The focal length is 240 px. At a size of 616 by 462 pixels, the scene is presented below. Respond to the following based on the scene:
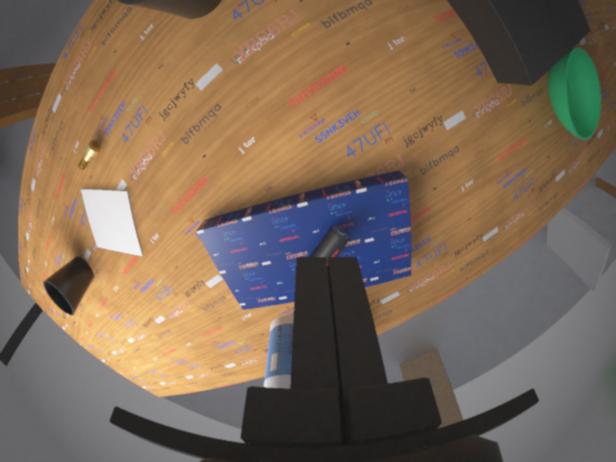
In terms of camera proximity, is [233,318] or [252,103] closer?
[252,103]

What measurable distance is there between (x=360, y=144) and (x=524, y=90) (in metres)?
0.222

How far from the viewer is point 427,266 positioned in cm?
28.1

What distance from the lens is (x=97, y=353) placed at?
465 millimetres

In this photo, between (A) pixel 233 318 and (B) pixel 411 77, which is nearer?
(B) pixel 411 77

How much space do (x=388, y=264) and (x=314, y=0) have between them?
0.269 metres

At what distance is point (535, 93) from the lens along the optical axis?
0.159 meters

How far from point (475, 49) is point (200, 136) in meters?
0.289

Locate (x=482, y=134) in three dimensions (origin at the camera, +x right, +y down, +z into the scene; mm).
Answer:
(187, -103, 194)

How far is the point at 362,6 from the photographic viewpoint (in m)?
0.138

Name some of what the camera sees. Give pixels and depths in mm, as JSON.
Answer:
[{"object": "box", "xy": [297, 226], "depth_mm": 221}, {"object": "battery", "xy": [331, 243], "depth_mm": 207}, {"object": "bolt", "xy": [90, 152], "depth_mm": 177}, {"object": "cup", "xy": [69, 284], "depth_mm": 227}, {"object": "tile", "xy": [112, 219], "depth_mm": 235}]

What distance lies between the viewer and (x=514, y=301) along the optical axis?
177.7cm

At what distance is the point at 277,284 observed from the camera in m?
0.257

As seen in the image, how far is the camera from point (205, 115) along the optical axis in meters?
0.188

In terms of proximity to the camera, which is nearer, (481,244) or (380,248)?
(380,248)

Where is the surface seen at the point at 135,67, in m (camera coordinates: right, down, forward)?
(-0.171, -0.162, 0.154)

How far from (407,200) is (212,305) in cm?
28.6

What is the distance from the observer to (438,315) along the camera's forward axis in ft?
5.727
